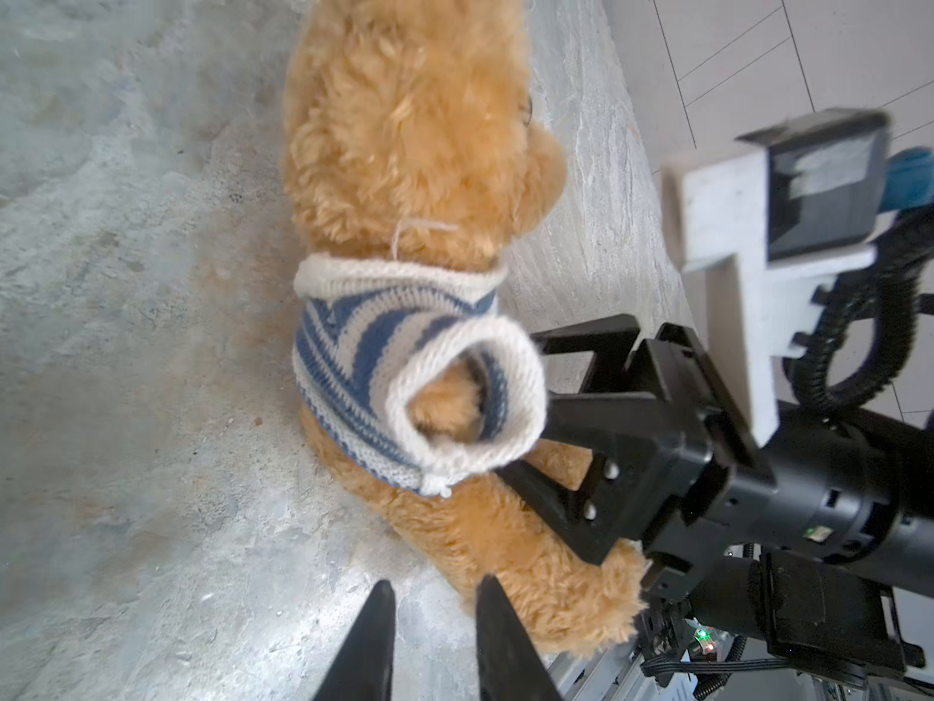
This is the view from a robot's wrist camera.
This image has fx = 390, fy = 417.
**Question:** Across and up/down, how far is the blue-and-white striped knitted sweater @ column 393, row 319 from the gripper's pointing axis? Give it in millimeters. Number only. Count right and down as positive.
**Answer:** [-10, -53]

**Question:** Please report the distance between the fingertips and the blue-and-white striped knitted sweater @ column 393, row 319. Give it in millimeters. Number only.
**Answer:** 65

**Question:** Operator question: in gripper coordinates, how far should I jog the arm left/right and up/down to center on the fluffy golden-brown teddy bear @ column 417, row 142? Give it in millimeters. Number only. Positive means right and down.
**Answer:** [-4, -93]

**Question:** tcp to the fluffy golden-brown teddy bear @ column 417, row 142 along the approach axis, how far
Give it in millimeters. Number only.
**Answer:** 67

